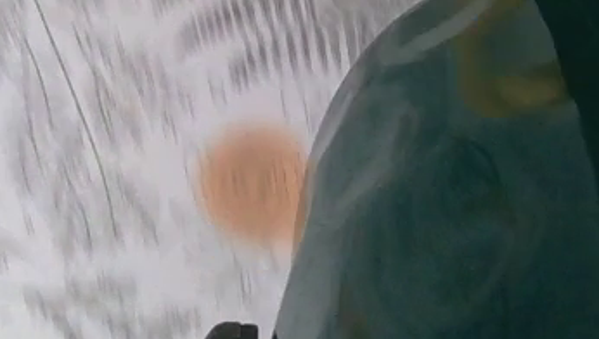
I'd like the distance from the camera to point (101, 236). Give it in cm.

27

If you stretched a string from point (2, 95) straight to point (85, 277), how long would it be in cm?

7

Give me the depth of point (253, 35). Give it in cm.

26

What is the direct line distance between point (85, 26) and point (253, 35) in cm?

6

